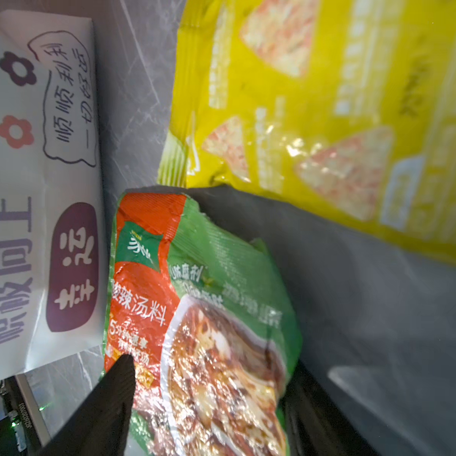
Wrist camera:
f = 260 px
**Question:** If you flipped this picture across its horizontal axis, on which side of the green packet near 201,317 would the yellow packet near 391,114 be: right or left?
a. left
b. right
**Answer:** b. right

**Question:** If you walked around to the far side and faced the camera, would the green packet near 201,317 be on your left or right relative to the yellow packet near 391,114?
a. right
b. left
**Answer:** a. right

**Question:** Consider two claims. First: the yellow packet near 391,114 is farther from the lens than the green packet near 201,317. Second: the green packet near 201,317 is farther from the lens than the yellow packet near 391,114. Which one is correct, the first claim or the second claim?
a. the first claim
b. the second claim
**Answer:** b. the second claim

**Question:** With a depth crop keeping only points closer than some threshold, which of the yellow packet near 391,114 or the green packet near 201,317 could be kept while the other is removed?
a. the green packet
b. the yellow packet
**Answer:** b. the yellow packet

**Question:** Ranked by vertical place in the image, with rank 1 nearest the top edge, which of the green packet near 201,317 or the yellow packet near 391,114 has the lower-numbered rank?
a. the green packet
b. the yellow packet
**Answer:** b. the yellow packet

